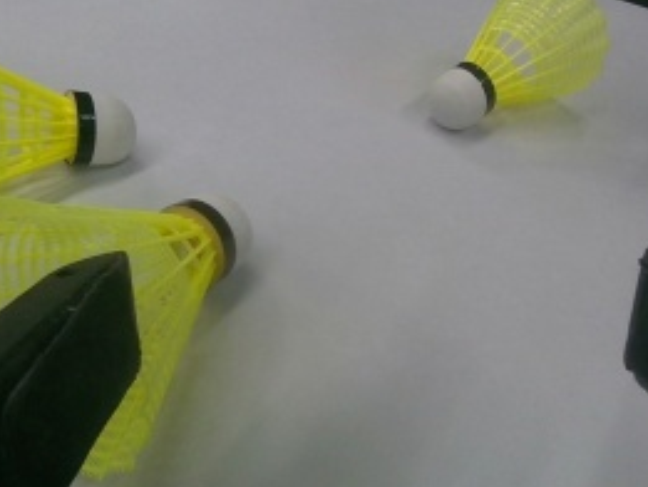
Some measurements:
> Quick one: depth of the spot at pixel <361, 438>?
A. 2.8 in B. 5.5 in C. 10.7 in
B
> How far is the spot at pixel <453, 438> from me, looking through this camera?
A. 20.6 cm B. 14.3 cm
B
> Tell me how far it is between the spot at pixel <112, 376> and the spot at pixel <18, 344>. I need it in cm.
1.9 cm
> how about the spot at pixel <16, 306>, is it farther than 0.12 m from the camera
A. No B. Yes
A
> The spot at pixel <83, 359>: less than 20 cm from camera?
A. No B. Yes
B
